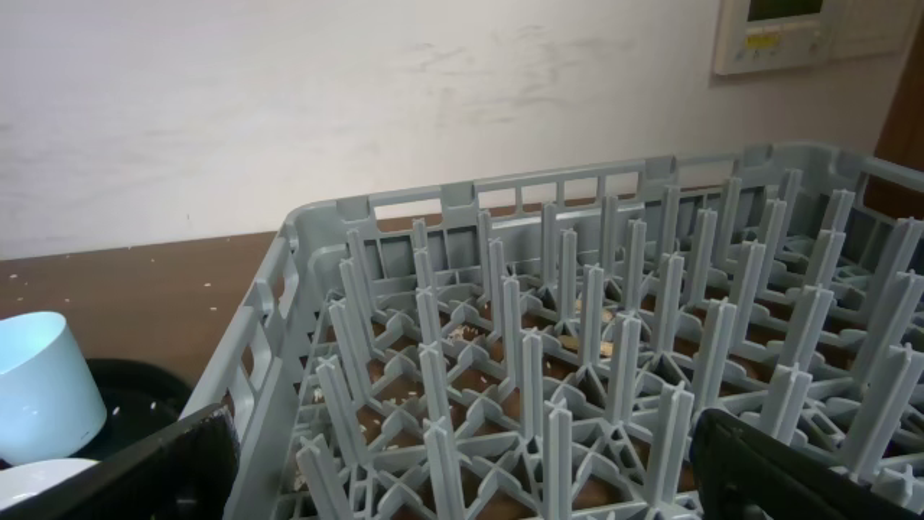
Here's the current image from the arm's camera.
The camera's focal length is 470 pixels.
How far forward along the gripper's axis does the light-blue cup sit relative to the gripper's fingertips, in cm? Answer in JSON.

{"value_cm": 16.1}

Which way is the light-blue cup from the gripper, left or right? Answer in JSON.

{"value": "left"}

